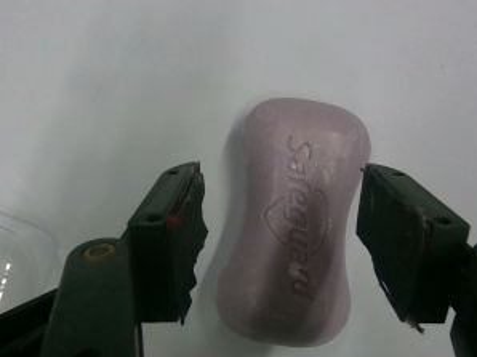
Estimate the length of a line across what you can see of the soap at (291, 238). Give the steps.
Real size: about 9.0 cm
Endpoints: (277, 344), (311, 102)
Size in pixels = sqrt((311 - 277)^2 + (344 - 102)^2) = 244 px
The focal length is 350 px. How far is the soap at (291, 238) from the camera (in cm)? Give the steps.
Depth = focal length * real size / size in pixels = 350 * 9.0 / 244 = 12.9 cm
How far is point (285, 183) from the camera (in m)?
0.12
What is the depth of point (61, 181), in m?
0.15
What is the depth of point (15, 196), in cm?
15.2
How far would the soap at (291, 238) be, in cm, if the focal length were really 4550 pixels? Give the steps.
Depth = focal length * real size / size in pixels = 4550 * 9.0 / 244 = 167.8 cm
